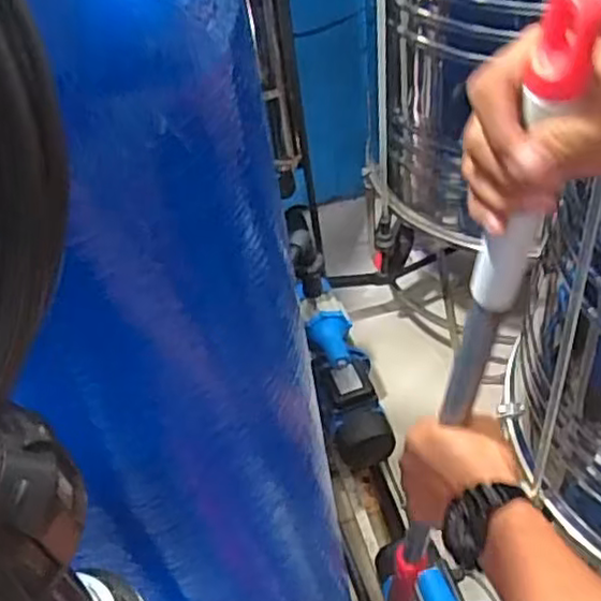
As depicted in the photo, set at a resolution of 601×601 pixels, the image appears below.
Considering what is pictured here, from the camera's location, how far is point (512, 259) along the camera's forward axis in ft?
1.44

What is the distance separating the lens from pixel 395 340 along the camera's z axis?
84.08 inches

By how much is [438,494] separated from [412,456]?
37mm

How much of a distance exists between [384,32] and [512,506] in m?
1.27

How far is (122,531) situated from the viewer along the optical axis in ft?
1.34

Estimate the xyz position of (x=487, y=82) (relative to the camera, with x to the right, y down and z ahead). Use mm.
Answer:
(90, -103, 351)

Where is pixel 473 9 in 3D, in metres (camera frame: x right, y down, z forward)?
(0.310, -0.510, 1.320)

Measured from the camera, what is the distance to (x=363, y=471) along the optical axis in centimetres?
165.9

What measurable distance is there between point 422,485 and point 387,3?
116.1 centimetres

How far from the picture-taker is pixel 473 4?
1.32 m

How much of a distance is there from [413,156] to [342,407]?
0.60 metres

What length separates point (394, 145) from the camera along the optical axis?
1.67 metres

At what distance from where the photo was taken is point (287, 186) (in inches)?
73.87

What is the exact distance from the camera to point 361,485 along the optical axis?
5.433 feet

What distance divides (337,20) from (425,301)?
82.0 cm

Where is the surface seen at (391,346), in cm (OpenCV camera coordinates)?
(27.3, 13.9, 213.0)

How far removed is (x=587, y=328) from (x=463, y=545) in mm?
509

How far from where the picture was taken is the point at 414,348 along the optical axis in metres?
2.12
